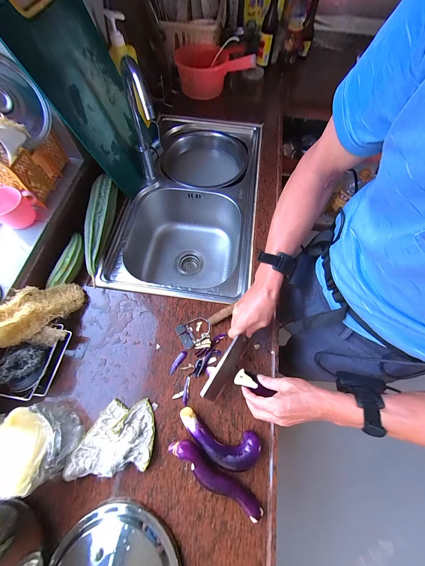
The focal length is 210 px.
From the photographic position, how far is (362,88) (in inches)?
9.63

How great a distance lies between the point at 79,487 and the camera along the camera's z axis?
1.306 feet

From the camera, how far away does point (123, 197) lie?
0.662 metres

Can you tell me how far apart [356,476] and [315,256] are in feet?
7.218

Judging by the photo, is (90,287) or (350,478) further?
(350,478)

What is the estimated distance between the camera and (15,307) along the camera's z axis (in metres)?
0.433

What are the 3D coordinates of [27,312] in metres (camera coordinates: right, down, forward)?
(-0.379, 0.061, 0.436)

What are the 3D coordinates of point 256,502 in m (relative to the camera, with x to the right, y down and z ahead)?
(0.080, 0.397, 0.383)

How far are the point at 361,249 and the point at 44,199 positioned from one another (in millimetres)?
709

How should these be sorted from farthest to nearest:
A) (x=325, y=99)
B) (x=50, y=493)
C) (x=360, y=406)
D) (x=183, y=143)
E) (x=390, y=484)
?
(x=390, y=484) > (x=325, y=99) > (x=183, y=143) > (x=50, y=493) > (x=360, y=406)

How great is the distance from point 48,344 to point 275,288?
0.494 metres

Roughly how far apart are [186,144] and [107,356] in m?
0.833

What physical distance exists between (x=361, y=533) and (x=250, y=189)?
7.677ft

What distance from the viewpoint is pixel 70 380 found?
1.614 feet

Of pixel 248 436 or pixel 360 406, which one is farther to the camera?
pixel 248 436

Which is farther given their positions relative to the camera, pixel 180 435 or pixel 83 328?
pixel 83 328

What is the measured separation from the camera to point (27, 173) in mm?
500

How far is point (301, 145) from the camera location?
1.172 metres

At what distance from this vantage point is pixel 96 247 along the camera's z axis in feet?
1.807

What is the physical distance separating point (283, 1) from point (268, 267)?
1.186 meters

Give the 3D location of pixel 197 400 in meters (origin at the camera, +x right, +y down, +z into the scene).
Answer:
(-0.032, 0.253, 0.455)

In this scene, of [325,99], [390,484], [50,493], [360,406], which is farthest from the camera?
[390,484]

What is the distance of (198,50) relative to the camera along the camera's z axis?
86.8cm
